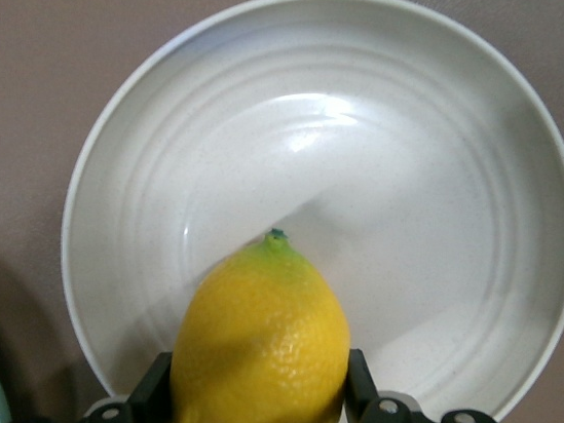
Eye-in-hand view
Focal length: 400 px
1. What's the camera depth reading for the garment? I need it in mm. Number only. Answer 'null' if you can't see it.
null
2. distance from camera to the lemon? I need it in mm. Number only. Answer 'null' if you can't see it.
122
